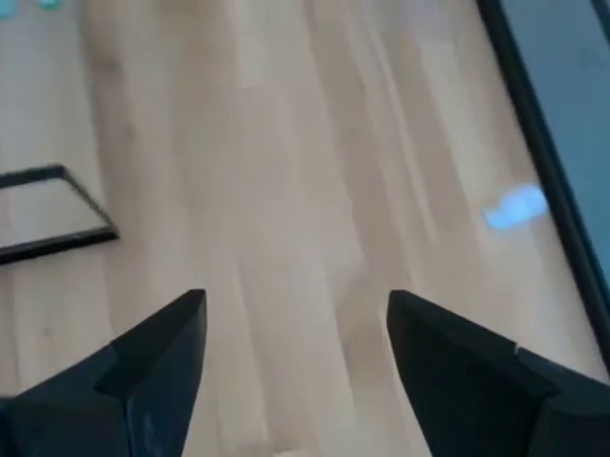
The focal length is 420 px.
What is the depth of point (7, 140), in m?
0.430
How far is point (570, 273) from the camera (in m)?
0.495
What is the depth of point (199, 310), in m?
0.092
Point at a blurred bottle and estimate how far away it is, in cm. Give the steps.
Location: (516, 207)
Opposite edges: (508, 193), (521, 223)
Size in the image = sqrt((521 - 508)^2 + (223 - 193)^2) = 33 px
Real size ≈ 3.9 cm
Depth = focal length * real size / size in the image = 420 * 3.9 / 33 = 49.6 cm
